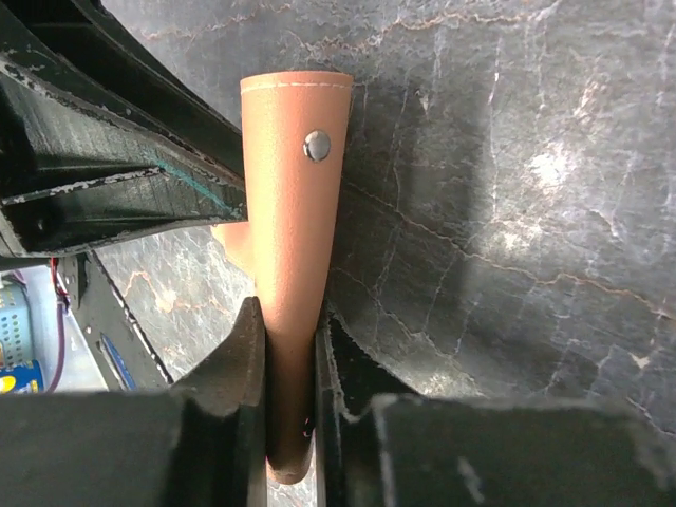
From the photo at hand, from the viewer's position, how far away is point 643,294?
97 millimetres

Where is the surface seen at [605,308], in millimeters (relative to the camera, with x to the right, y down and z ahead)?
(57, 12, 102)

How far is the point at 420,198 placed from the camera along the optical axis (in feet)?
0.433

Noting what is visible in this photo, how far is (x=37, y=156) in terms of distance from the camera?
13.5cm

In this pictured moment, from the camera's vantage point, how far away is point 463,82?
117mm

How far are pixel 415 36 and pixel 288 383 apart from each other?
0.098 meters

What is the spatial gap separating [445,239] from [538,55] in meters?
0.049

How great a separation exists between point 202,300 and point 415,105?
16.6cm

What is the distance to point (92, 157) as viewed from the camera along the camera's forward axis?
13.8cm

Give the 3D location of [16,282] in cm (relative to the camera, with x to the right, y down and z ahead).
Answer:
(-57.9, 5.2, 76.9)

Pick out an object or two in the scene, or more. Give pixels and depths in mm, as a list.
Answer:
- round snap (316,145): 98 mm

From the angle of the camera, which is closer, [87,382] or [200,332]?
[200,332]

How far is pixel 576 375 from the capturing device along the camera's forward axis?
0.109 meters

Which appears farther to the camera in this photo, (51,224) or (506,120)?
(51,224)

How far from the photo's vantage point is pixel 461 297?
128mm

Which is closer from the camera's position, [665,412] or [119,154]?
[665,412]

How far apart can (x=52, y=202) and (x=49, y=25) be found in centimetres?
5.6

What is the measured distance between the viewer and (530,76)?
105 mm
